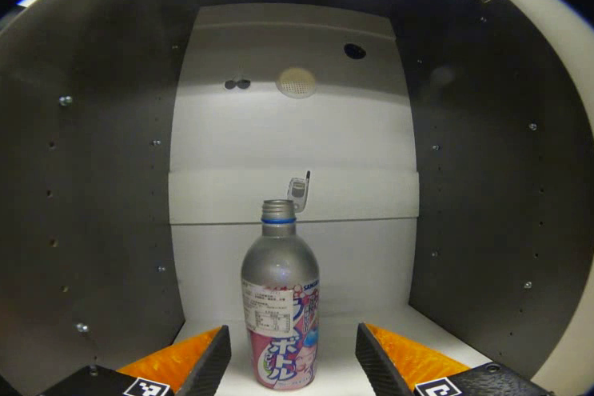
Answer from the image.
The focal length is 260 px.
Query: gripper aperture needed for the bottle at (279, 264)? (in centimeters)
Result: 5.3 centimeters
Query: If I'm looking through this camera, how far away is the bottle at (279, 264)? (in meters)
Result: 0.165 meters
